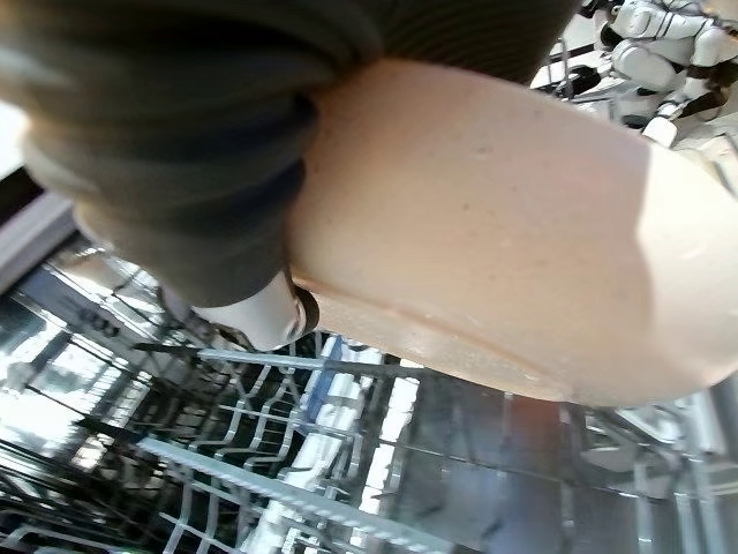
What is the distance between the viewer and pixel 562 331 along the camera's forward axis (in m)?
0.090

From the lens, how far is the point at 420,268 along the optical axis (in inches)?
3.39

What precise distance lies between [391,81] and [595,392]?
100 millimetres

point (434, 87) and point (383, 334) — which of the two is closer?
point (434, 87)

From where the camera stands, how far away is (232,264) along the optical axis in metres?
0.079

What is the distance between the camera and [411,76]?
0.063 meters

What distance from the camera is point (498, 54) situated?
2.72 inches

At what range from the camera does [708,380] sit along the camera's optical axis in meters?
0.095

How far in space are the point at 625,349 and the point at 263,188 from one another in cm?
9.1

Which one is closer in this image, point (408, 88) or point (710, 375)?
point (408, 88)

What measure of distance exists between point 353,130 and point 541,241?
0.045 metres

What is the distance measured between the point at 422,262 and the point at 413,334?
3.1 centimetres

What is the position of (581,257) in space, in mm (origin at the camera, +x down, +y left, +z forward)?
(-7, -48, 77)

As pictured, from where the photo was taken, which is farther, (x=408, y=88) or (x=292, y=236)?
(x=292, y=236)

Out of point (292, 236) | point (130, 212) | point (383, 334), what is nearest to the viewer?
point (130, 212)

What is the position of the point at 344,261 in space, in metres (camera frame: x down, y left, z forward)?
(-0.008, 0.002, 0.090)

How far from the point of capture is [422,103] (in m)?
0.064

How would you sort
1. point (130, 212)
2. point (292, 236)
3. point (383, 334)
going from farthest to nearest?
point (383, 334), point (292, 236), point (130, 212)

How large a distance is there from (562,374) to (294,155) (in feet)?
0.293

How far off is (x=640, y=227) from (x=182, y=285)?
0.312 feet

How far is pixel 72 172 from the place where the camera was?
56 millimetres

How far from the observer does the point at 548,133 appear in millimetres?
64

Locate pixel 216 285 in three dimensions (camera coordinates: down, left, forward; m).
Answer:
(-0.002, 0.032, 0.086)
